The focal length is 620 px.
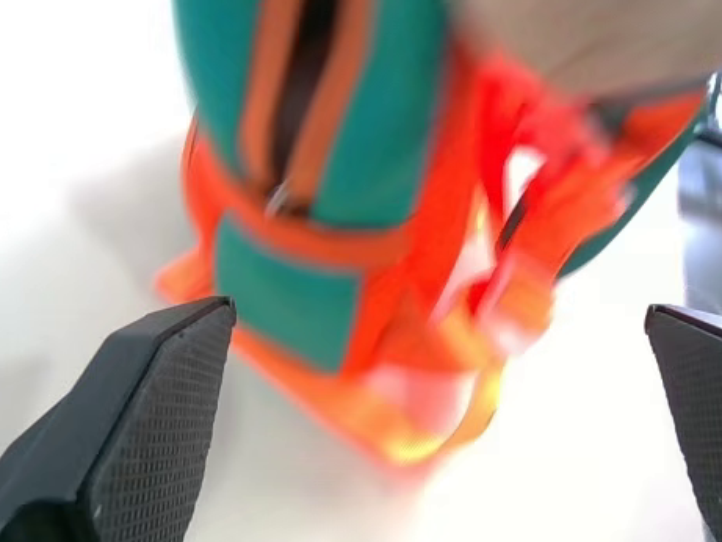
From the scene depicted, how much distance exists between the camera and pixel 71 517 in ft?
0.190

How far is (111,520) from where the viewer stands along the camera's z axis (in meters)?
0.062

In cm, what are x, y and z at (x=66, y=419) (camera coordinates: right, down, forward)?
(-3.0, 1.5, 6.4)

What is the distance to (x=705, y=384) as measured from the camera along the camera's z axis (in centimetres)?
8.4

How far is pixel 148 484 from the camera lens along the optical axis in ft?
0.230

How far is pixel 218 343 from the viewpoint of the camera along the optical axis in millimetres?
97

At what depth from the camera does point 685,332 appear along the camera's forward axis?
91mm

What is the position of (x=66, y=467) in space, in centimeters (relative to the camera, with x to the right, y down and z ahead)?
(-2.8, 1.9, 6.0)

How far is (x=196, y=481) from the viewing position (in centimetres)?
8.7

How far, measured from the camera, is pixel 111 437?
0.209ft

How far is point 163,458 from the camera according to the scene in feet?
0.245
